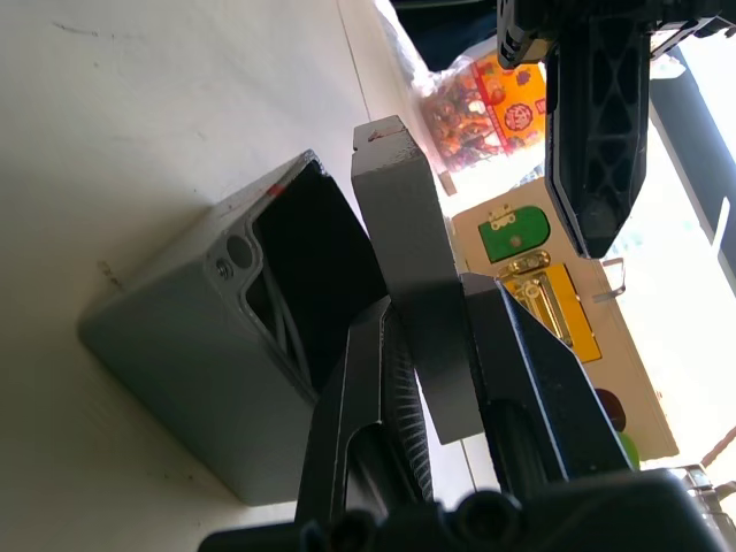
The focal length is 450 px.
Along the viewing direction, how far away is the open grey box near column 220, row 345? Maybe 9 cm.
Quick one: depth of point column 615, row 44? It's 13 cm away.
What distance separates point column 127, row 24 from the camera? I'd estimate 13 cm.
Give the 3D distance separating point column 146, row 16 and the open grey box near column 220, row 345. That's roughly 11 cm.
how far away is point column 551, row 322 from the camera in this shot Roughly 44 cm from the viewpoint.
